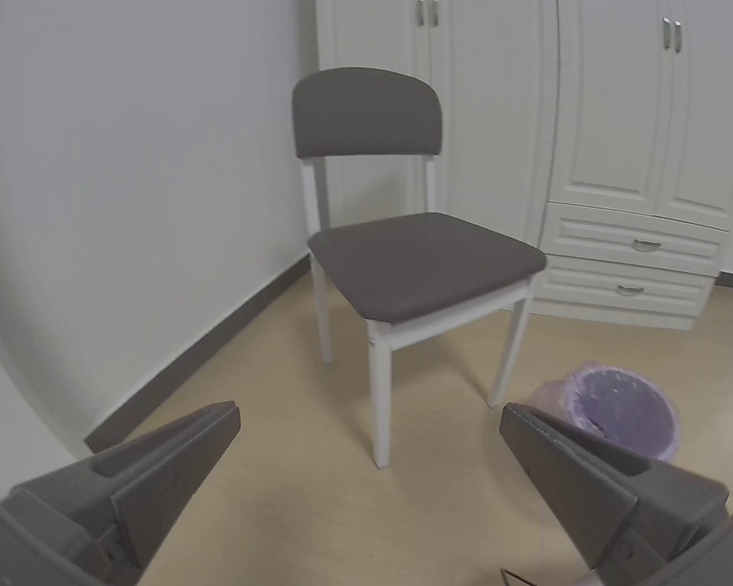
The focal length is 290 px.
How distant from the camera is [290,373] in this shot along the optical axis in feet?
2.813

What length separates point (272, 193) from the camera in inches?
43.03

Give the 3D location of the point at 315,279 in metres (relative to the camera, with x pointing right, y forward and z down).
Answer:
(-0.130, 0.733, -0.034)

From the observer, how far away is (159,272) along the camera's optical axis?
0.691 meters

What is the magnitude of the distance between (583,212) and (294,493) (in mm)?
1127

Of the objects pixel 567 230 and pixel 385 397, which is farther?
pixel 567 230

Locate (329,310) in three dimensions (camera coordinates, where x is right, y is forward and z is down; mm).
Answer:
(-148, 1151, 71)

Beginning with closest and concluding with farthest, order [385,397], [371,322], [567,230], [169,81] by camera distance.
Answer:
1. [371,322]
2. [385,397]
3. [169,81]
4. [567,230]

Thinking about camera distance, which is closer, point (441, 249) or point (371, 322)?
point (371, 322)

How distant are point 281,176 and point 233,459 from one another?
1016 millimetres

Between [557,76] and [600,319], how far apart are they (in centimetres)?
89.7

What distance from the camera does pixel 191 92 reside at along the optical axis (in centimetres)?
63.6

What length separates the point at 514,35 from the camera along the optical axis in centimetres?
59.9

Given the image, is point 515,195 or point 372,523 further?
point 515,195

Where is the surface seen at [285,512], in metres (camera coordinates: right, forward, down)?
(-0.163, 0.506, 0.453)

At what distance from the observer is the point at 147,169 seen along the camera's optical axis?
1.942ft

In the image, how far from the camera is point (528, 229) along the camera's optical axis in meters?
0.894

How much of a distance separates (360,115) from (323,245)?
0.310 meters

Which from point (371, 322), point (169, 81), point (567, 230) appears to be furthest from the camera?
point (567, 230)

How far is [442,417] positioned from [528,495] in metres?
0.278

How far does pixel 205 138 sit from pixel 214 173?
11.3cm

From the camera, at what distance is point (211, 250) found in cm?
85.7

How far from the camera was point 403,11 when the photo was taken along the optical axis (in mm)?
657
